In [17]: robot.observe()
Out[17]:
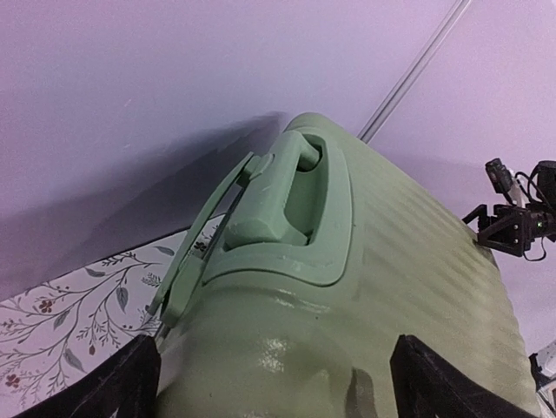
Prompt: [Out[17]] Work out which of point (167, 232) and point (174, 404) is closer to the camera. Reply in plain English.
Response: Of point (167, 232) and point (174, 404), the camera is closer to point (174, 404).

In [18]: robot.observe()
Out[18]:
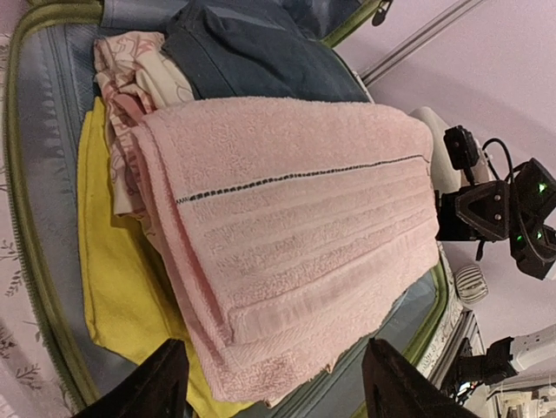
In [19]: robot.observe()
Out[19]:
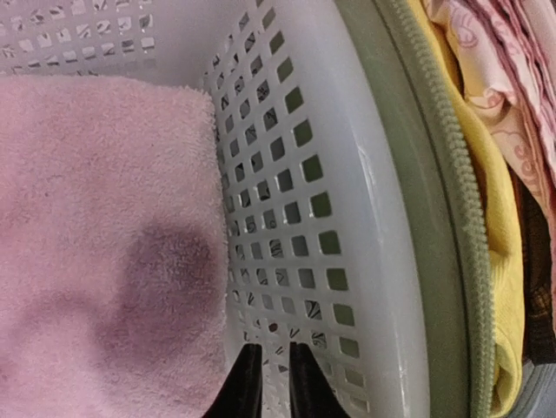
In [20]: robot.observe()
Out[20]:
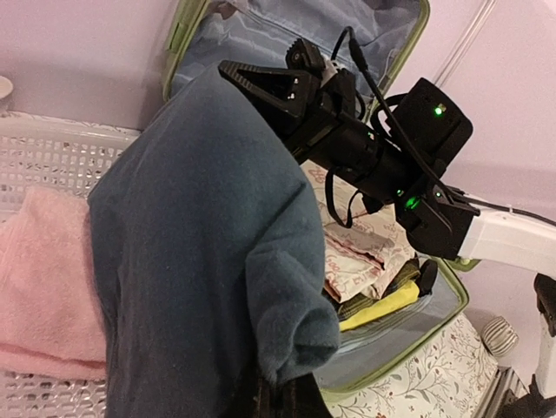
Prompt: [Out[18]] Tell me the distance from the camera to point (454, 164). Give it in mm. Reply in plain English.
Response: The scene depth at point (454, 164) is 328 mm.

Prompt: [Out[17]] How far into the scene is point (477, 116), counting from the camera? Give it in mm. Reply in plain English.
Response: Point (477, 116) appears at a camera distance of 626 mm.

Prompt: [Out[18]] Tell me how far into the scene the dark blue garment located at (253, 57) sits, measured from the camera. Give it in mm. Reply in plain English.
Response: In camera coordinates, the dark blue garment located at (253, 57) has a depth of 213 mm.

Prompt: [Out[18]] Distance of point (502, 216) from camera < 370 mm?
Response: Yes

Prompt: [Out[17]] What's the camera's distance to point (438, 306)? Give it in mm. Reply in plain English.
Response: Seen from the camera, point (438, 306) lies at a depth of 196 mm.

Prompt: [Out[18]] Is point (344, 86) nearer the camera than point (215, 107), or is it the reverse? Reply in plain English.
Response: Of point (344, 86) and point (215, 107), the one in front from the camera's view is point (215, 107).

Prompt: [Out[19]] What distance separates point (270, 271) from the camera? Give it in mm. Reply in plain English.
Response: The photo places point (270, 271) at a depth of 96 mm.

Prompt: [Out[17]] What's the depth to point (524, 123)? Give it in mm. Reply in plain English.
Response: The estimated depth of point (524, 123) from the camera is 552 mm.

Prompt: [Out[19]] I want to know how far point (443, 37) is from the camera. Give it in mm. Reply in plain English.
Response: The camera is separated from point (443, 37) by 101 mm.

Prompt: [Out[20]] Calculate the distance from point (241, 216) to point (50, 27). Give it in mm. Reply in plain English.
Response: Point (241, 216) and point (50, 27) sit about 488 mm from each other.

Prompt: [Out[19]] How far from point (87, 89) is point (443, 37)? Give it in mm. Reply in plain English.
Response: A straight line from point (443, 37) to point (87, 89) would be 158 mm long.

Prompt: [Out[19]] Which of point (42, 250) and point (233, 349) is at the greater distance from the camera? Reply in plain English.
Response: Ranking point (42, 250) and point (233, 349) by depth, the farther comes out as point (233, 349).

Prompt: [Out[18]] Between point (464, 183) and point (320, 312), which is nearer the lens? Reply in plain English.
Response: Of the two, point (320, 312) and point (464, 183), the one nearest the camera is point (320, 312).

